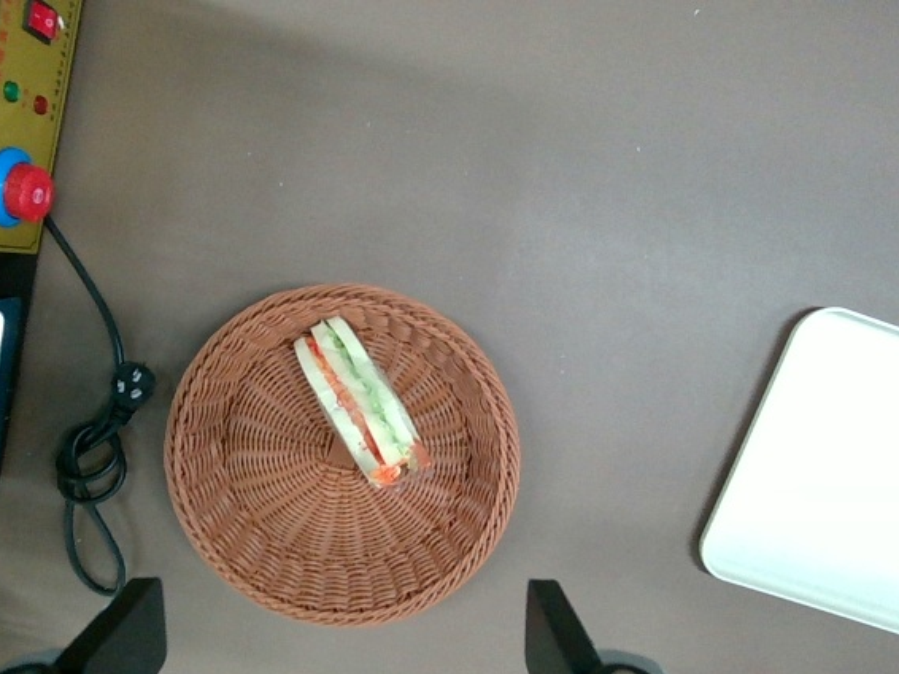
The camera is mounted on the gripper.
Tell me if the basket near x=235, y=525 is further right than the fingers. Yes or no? no
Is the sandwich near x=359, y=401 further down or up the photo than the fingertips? up
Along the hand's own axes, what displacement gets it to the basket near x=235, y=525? left 13.1 centimetres, then down 13.4 centimetres, then forward 37.6 centimetres
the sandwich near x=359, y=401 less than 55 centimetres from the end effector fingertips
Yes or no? yes
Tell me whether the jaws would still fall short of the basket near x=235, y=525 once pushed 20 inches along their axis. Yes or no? no
